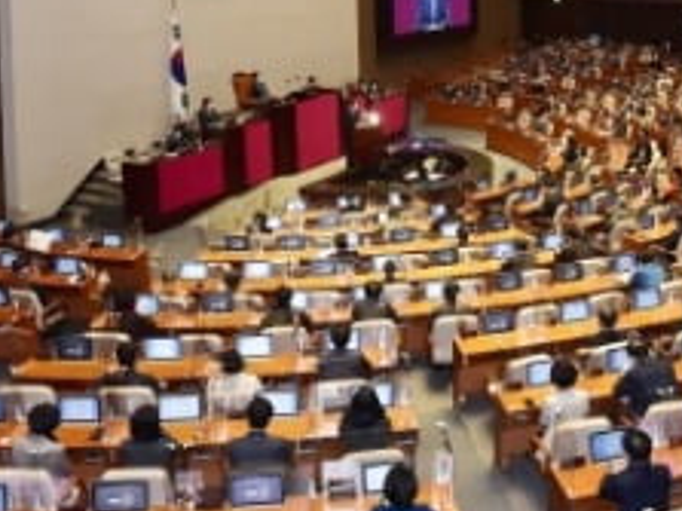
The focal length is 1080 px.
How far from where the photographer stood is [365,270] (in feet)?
51.8

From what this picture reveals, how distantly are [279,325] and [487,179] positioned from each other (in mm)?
15361

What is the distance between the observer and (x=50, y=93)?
23.0 metres

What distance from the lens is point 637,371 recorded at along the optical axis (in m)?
9.99

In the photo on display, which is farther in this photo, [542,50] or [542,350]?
[542,50]

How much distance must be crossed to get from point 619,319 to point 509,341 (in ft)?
5.08

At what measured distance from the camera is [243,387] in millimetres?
10562

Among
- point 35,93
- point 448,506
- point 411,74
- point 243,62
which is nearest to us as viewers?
point 448,506

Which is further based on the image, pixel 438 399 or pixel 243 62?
pixel 243 62

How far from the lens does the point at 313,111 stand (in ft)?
88.5

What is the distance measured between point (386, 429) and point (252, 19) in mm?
20215

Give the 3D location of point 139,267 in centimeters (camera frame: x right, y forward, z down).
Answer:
(-310, 1732, 19)

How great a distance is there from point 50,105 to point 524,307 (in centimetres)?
1344

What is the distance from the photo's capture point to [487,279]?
564 inches

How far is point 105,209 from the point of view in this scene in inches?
919

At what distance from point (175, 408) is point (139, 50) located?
16.2 meters

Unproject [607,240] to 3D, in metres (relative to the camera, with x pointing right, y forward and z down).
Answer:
(4.67, 18.52, -0.27)

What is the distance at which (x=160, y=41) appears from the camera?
2554 centimetres

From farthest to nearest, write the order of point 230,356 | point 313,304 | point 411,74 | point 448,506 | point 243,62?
point 411,74 > point 243,62 > point 313,304 > point 230,356 > point 448,506

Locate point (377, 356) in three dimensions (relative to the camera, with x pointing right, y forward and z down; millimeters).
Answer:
(430, 12151, 1133)

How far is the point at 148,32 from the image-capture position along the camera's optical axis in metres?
25.2

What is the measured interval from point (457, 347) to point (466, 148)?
18816 mm

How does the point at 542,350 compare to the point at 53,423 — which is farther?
the point at 542,350
